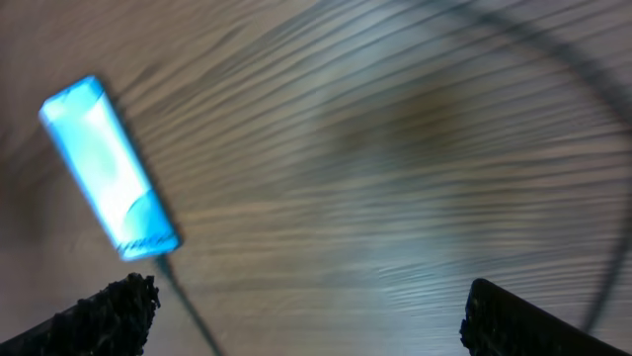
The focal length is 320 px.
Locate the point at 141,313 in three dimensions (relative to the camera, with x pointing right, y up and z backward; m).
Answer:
(-0.048, -0.038, -0.089)

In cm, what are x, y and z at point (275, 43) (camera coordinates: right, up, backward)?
(-2.5, 8.7, -20.8)

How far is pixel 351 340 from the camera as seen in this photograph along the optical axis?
273 millimetres

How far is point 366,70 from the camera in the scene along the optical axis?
19.8 cm

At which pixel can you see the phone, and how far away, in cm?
(107,169), 27.3 cm

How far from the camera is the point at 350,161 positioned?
22.1 centimetres

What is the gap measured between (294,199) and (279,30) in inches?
4.61

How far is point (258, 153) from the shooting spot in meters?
0.238

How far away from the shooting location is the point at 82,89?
0.251m

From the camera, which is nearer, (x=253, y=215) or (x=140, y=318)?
(x=140, y=318)

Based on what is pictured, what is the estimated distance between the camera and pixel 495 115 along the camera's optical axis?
0.187m

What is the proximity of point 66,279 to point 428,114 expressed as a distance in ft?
1.345

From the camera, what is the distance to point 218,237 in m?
0.274

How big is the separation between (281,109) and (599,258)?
0.223 metres

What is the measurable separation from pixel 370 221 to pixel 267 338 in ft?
0.531

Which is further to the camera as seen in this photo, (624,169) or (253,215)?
(253,215)

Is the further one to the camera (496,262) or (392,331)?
(392,331)

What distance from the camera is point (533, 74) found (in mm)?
175
